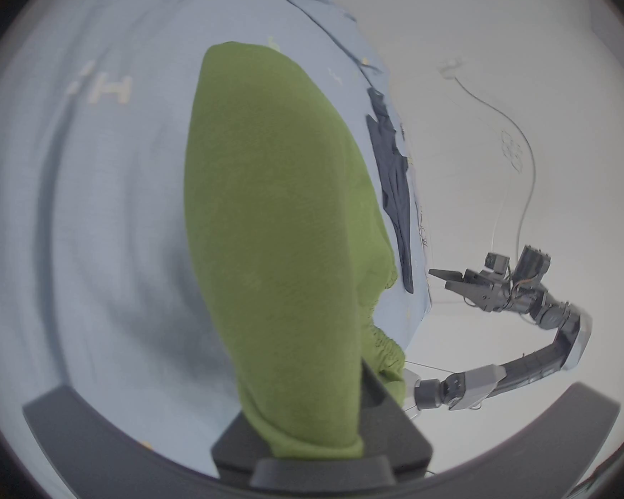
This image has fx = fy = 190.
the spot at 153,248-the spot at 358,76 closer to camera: the spot at 153,248
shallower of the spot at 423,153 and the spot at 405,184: the spot at 405,184
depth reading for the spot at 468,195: 68.0 centimetres
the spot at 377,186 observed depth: 40.5 centimetres
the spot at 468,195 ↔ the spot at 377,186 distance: 65.0 centimetres
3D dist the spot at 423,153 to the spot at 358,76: 57.6 centimetres
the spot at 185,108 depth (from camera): 10.2 centimetres
